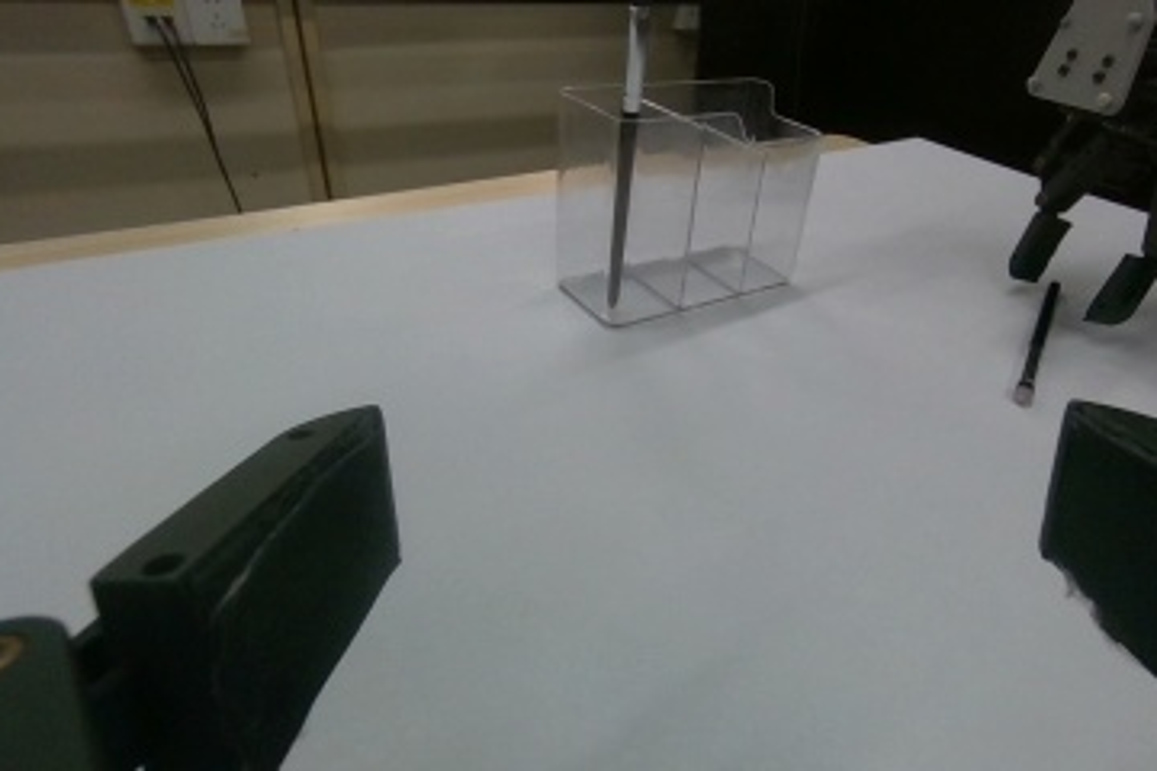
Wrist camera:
What would you say the width of the organizer at [721, 181] is? Measure in inches. Number only.

5

how far is it the organizer at [721, 181] to the pen at [1026, 390]
Measure in inches. Number only.

7

